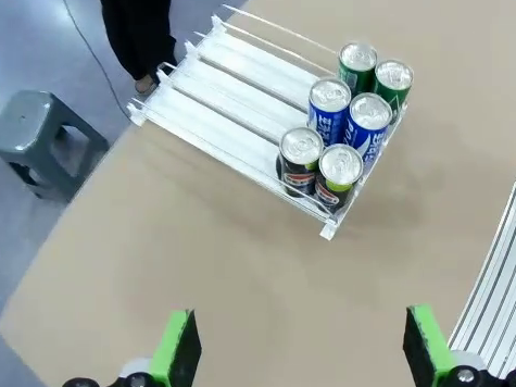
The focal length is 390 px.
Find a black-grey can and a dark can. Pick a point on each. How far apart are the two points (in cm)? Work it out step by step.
Black-grey can: at (302, 144), depth ≈ 46.2 cm
Dark can: at (357, 57), depth ≈ 48.9 cm
Gap across the image ≈ 14.0 cm
Depth gap = 48.9 − 46.2 = 2.7 cm
Total distance = √(gap across the image² + depth gap²) = √(14.0² + 2.7²) = 14.3 cm
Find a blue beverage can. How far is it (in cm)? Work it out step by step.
Location: (330, 95)
Edges: (309, 107), (346, 115)
Size in pixels = √((346 − 309)² + (115 − 107)²) = 38 px
Physical size ≈ 4.6 cm
Distance from the camera = focal length × physical size / size in pixels = 390 × 4.6 / 38 = 47.2 cm
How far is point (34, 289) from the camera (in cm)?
50.3
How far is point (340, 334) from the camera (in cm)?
50.4
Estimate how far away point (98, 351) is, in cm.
47.8
